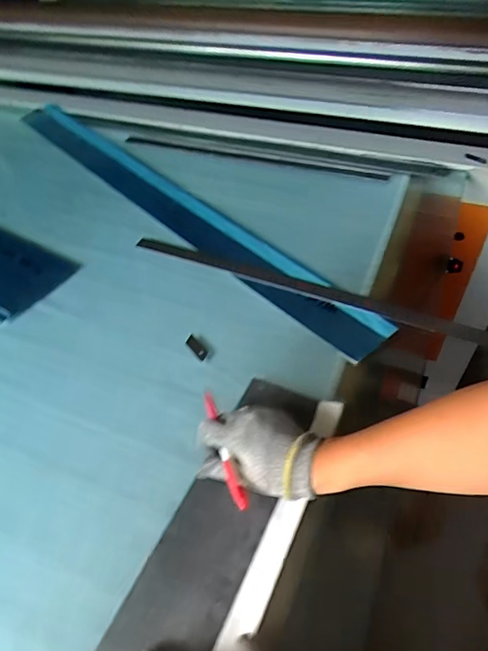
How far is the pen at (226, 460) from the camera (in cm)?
47.9
